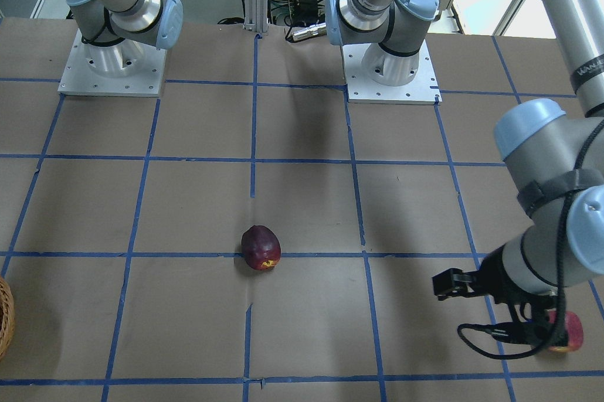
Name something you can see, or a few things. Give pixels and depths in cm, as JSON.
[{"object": "black power adapter", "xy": [305, 7], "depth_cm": 223.2}]
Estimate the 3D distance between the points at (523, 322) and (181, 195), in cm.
68.8
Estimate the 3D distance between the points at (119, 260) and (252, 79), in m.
0.575
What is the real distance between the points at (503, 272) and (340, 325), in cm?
36.8
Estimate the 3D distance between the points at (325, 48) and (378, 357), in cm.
83.0
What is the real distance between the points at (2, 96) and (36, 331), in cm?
62.6
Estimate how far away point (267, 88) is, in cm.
109.1
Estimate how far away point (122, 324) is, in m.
0.772
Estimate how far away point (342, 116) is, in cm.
104.8
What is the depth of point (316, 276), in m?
0.833
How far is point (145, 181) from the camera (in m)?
0.933
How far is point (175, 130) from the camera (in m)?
1.004
